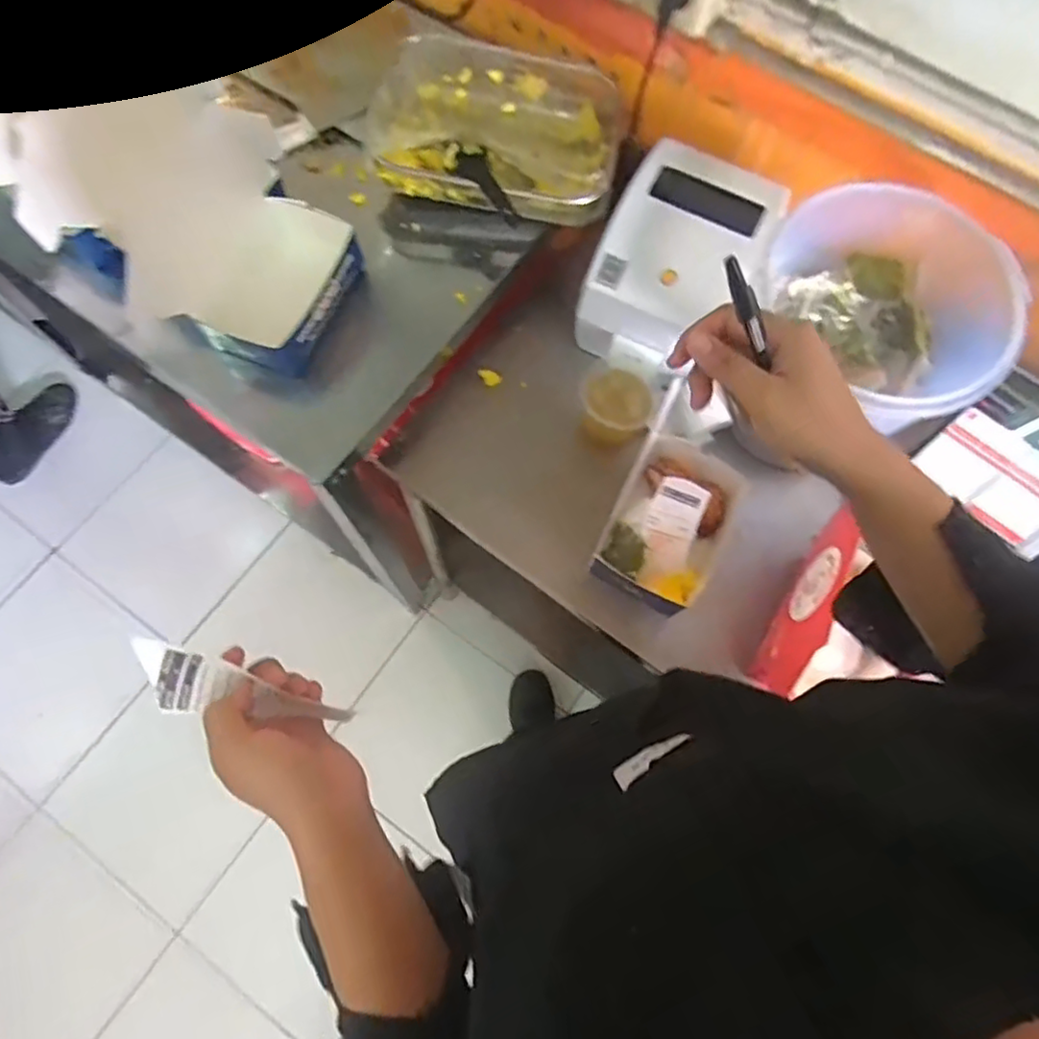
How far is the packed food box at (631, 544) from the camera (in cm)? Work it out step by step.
Opposite edges: (711, 455), (631, 594)
Physical span ≈ 18.7 cm
Span in pixels = sqrt((711 - 631)^2 + (594 - 455)^2) = 160 px
Focal length ≈ 630 px
Depth = focal length * physical span / span in pixels = 630 * 18.7 / 160 = 73.6 cm
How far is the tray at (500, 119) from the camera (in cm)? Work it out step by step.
Opposite edges: (370, 102), (617, 155)
Physical span ≈ 31.2 cm
Span in pixels = sqrt((617 - 370)^2 + (155 - 102)^2) = 253 px
Depth = focal length * physical span / span in pixels = 630 * 31.2 / 253 = 77.7 cm
